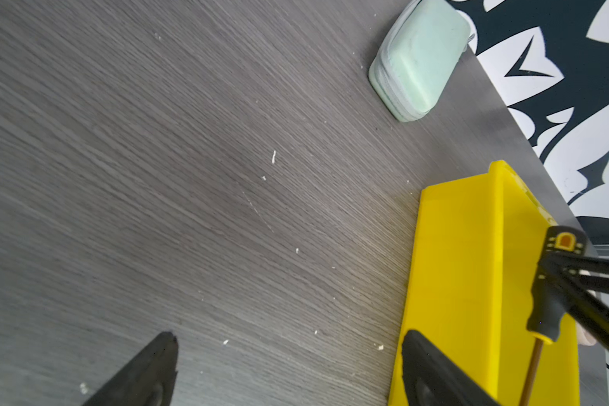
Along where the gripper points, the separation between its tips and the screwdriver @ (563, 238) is 12.0 centimetres.
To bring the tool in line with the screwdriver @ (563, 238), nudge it right.
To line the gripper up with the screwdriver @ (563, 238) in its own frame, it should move 24.1 centimetres to the right and 3.6 centimetres down.
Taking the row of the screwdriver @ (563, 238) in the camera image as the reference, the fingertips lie below it.
